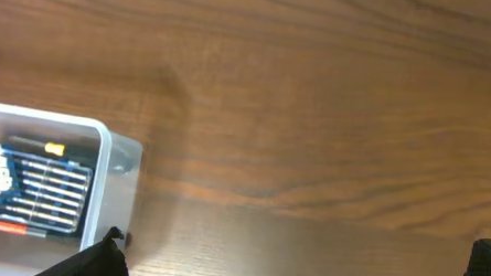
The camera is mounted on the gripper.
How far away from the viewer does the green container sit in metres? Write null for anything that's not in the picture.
null
